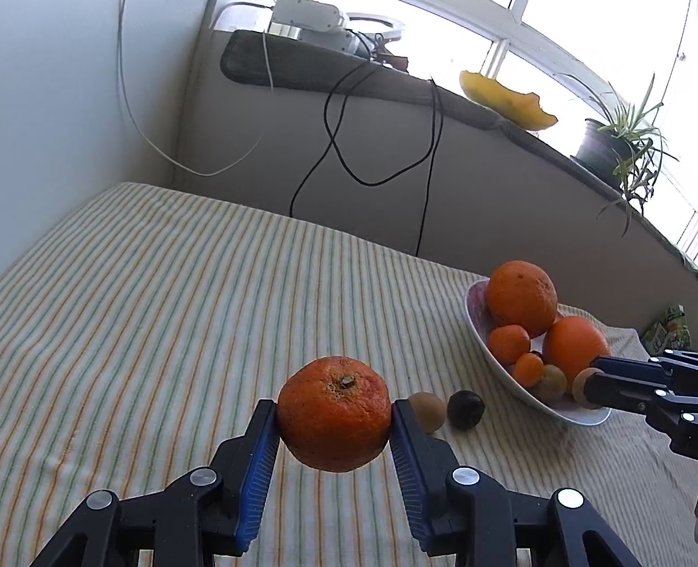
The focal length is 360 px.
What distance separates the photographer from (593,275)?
636 millimetres

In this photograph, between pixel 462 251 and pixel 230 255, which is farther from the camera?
pixel 462 251

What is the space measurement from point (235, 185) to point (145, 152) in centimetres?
16.5

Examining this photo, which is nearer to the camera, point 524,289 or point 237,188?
point 524,289

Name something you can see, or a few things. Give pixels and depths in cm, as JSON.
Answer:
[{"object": "reddish mandarin", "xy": [333, 413], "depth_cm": 9.6}, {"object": "yellow dish", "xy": [506, 98], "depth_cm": 47.0}, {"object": "white power strip", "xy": [311, 13], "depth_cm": 42.2}, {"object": "potted plant", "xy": [615, 140], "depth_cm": 49.0}, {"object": "striped cloth", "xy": [120, 316], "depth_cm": 19.4}, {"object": "grey-covered windowsill", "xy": [398, 88], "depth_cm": 45.3}]

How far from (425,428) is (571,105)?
148.9cm

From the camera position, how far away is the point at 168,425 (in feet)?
0.50

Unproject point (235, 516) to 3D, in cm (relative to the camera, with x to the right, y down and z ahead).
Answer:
(-2.4, 5.0, 6.2)

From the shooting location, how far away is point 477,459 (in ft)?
0.64

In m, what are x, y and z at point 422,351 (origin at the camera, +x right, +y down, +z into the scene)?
(0.057, 0.051, 0.267)

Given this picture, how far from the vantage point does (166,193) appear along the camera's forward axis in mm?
333

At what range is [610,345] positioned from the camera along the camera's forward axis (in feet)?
1.33

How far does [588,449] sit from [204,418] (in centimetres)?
29.9

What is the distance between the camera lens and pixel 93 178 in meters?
0.28

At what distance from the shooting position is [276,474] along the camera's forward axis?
0.15 meters

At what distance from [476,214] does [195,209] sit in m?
0.44

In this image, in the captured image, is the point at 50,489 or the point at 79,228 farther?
the point at 79,228

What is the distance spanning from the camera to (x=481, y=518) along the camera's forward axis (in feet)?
0.19
